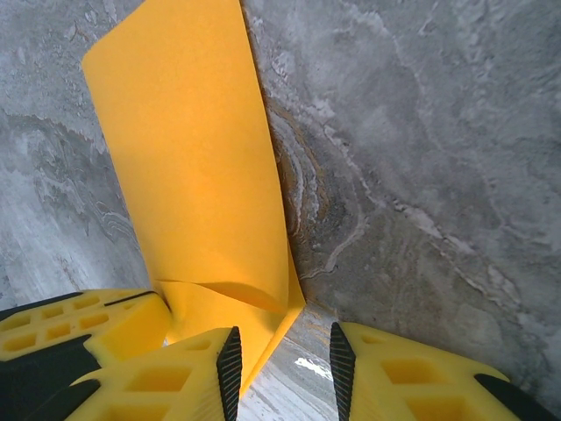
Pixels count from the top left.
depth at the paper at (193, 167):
5 in.
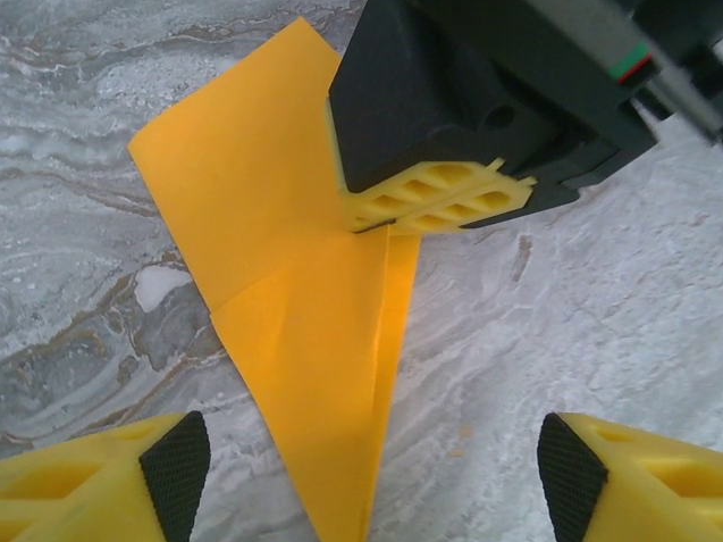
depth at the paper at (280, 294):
7 in.
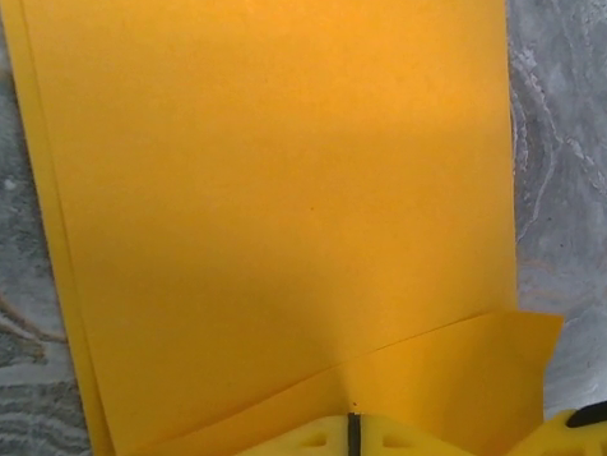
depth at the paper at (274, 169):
3 in.
